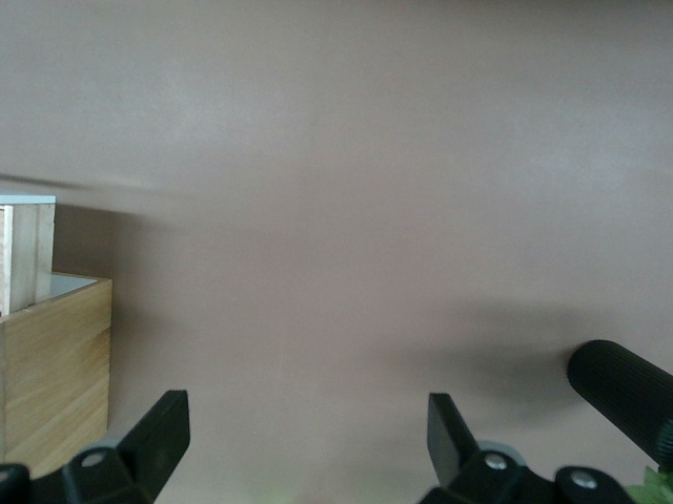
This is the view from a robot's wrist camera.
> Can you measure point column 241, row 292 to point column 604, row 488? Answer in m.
0.556 m
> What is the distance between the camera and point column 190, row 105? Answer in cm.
56.2 cm
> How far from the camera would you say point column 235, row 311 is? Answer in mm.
613 mm
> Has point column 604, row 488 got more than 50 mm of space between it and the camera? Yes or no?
yes
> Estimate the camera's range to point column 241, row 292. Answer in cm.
60.8 cm
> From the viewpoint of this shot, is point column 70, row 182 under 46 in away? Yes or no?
yes
